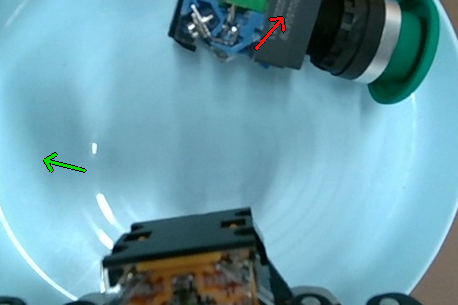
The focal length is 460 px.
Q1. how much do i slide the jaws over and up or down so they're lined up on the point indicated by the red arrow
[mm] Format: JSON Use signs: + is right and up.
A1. {"right_mm": 20, "up_mm": 87}

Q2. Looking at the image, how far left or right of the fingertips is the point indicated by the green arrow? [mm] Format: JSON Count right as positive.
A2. {"right_mm": -59}

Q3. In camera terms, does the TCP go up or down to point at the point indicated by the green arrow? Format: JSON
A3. {"result": "up"}

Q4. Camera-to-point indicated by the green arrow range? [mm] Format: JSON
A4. {"result_mm": 156}

